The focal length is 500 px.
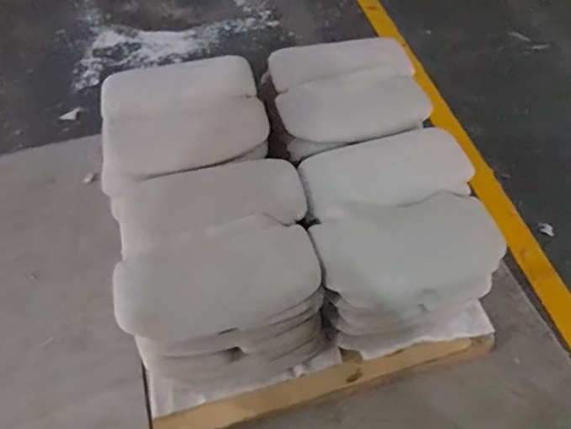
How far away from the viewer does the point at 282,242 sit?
121.0 cm

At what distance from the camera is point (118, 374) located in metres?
1.43

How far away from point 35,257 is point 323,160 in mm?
1007

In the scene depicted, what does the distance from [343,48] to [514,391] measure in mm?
1187

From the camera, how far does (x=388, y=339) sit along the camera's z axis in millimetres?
1339

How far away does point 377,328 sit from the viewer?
4.213 feet

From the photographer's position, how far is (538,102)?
7.867 feet

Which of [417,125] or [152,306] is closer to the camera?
[152,306]

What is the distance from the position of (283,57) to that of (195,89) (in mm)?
310

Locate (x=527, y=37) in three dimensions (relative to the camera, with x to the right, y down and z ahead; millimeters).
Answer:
(1195, -873, 2492)

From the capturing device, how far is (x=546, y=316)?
5.269 feet

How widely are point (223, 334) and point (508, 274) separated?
1.08 metres

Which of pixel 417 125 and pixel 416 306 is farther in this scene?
pixel 417 125

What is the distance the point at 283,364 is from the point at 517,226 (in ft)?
3.16

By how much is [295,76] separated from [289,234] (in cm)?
59.0

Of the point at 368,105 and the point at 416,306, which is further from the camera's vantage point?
the point at 368,105

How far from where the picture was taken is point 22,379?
1515mm

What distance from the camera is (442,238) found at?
1.25 metres

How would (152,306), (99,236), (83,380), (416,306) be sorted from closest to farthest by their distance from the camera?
(152,306) → (416,306) → (83,380) → (99,236)

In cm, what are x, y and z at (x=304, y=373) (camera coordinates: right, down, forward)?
(5.1, 43.5, 137.9)

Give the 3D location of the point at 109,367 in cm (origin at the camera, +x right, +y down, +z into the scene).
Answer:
(-50.5, 43.8, 144.3)

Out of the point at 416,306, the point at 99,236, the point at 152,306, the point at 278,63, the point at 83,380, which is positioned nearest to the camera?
the point at 152,306

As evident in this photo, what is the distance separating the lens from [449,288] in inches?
48.21
